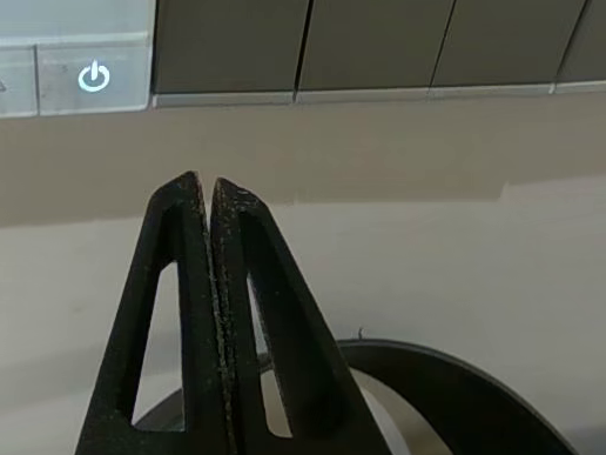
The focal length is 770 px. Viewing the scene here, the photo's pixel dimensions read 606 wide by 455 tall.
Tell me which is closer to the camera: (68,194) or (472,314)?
(68,194)

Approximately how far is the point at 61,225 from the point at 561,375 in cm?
20.5

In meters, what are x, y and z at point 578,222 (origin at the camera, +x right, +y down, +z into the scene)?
(0.077, -0.001, 0.240)

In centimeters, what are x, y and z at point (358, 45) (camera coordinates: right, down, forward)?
(1.0, -3.4, 14.8)

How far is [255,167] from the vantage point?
184mm

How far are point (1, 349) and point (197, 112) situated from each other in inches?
3.63

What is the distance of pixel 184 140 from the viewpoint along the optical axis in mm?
171

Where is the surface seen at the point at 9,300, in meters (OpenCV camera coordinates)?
(-0.076, 0.019, 0.189)

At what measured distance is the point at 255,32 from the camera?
13.9cm

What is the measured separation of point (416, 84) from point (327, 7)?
0.089ft

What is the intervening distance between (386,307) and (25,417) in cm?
11.7

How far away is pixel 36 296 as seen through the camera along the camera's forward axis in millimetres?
192

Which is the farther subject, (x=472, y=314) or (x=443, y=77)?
(x=472, y=314)

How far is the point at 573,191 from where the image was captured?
0.228m

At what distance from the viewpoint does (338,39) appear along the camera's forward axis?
5.75 inches

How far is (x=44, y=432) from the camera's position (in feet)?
0.771

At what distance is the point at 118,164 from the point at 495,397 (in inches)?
5.44

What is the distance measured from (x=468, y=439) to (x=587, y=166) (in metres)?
0.092

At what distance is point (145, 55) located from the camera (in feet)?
0.434

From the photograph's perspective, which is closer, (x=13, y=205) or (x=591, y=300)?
(x=13, y=205)

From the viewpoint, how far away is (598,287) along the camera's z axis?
0.268 m

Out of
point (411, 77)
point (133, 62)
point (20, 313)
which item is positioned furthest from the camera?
point (20, 313)

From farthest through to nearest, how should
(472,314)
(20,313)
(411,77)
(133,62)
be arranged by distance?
(472,314) > (20,313) > (411,77) > (133,62)
